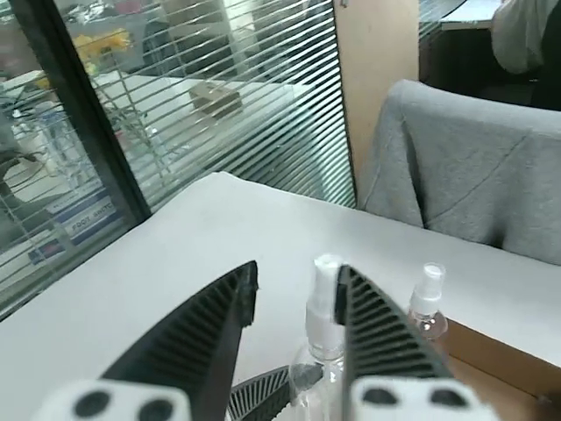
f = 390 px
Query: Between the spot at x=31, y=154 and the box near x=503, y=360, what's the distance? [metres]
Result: I get 0.749 m.
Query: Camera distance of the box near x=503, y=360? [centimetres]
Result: Around 37.1 cm.
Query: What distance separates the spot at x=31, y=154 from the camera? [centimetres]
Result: Estimated at 67.8 cm.
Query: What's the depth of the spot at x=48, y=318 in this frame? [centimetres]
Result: 55.7 cm from the camera.
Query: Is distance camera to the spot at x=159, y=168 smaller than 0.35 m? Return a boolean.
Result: false
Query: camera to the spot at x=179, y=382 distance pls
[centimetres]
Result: Close to 8.3 cm.
